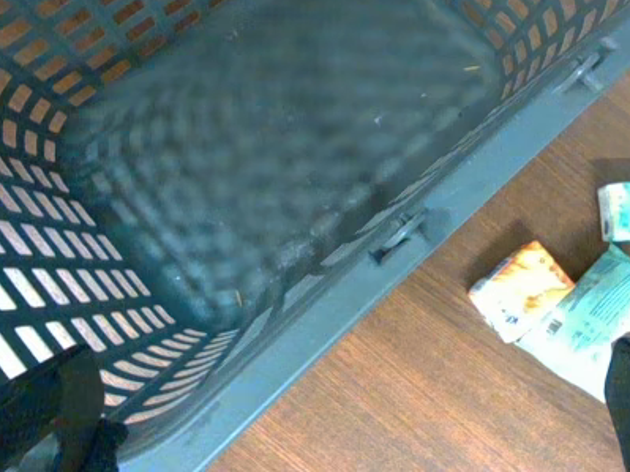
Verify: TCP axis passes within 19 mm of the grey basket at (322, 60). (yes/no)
no
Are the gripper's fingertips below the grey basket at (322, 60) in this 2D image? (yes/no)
Yes.
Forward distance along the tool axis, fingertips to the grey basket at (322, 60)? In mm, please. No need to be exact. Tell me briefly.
Approximately 372 mm.
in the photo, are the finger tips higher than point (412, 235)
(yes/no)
No.
